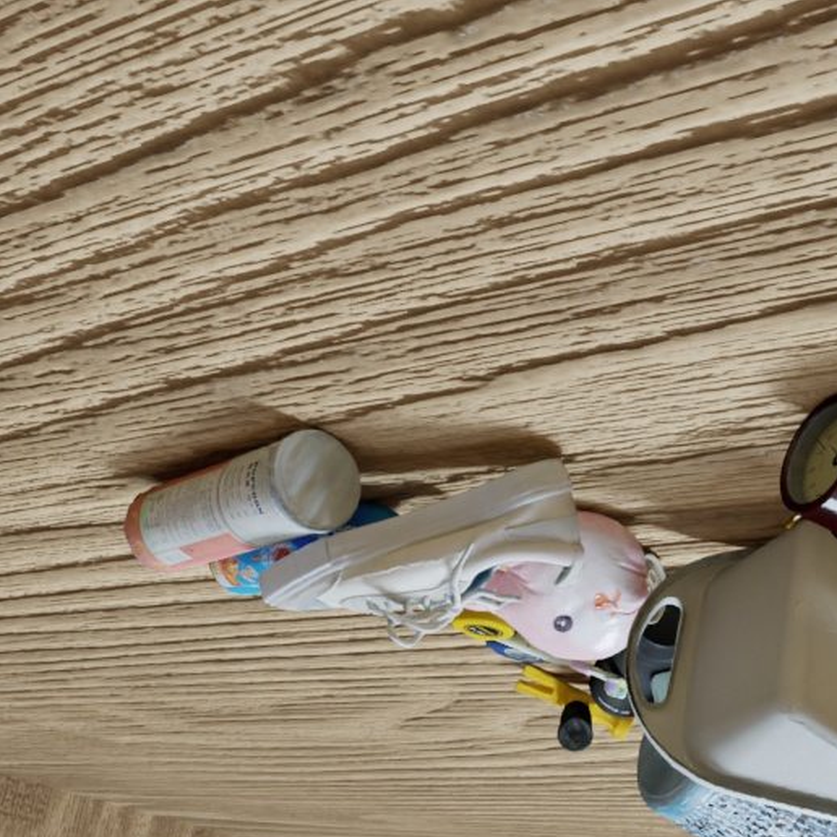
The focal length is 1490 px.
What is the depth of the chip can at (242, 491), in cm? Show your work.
Opposite edges: (124, 528), (358, 468)
Actual size across the view ≈ 17.5 cm
Apparent size = √((358 - 124)² + (528 - 468)²) = 242 px
Distance = focal length × actual size / apparent size = 1490 × 17.5 / 242 = 107.7 cm
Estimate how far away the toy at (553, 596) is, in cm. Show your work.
Opposite edges: (491, 572), (624, 647)
Actual size across the view ≈ 11.4 cm
Apparent size = √((624 - 491)² + (647 - 572)²) = 153 px
Distance = focal length × actual size / apparent size = 1490 × 11.4 / 153 = 111.0 cm
